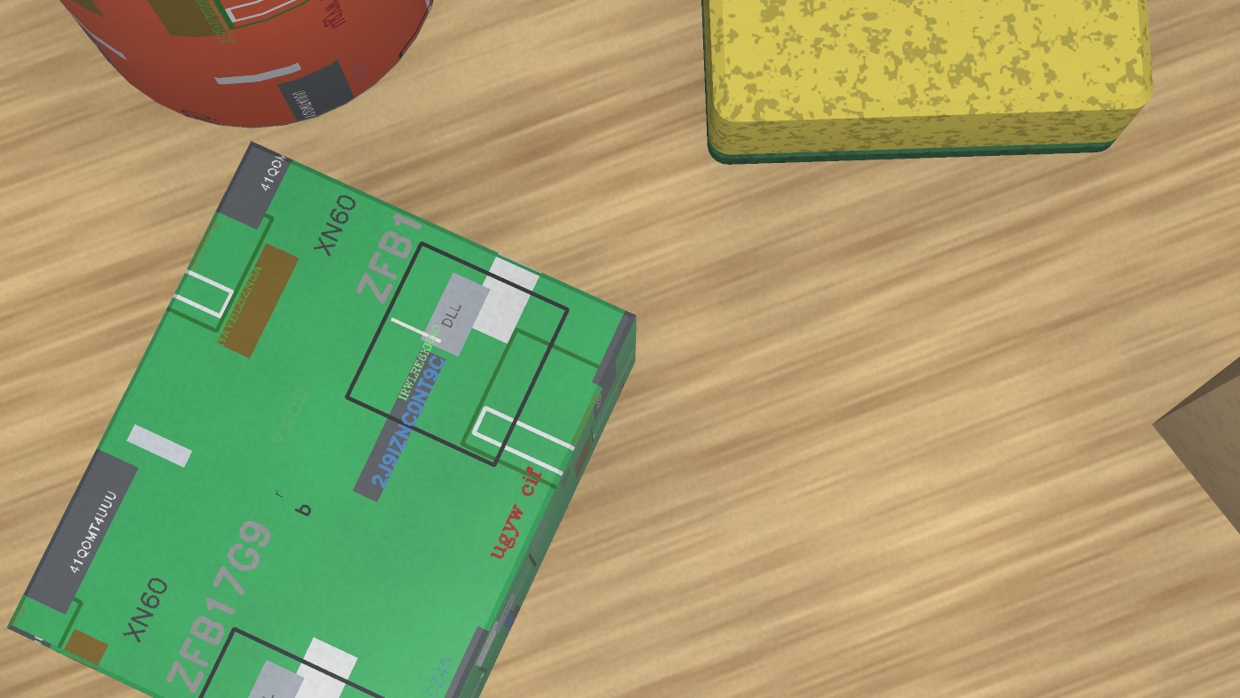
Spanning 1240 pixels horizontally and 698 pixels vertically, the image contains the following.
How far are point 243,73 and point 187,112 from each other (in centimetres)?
3.3

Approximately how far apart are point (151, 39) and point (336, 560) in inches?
3.33

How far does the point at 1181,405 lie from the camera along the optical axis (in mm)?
369

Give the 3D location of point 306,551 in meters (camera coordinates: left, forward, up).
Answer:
(0.047, 0.333, -0.030)

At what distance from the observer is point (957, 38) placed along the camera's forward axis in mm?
361

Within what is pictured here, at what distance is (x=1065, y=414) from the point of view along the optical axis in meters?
0.38

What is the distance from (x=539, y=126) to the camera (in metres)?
0.39

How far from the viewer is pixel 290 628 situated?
13.04 inches

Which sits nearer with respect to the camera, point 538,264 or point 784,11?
point 784,11

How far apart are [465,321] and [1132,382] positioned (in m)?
0.12

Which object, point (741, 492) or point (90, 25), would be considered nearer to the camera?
point (90, 25)

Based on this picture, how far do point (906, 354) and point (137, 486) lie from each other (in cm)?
13.4

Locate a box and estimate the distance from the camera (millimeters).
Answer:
(329,457), 335 millimeters

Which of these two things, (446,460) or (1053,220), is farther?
(1053,220)

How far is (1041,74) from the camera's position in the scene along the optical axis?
14.19 inches

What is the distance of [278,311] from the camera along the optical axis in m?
0.34

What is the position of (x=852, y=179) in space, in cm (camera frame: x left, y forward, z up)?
(-4.1, 39.0, 3.0)

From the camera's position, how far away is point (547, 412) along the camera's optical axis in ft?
1.10
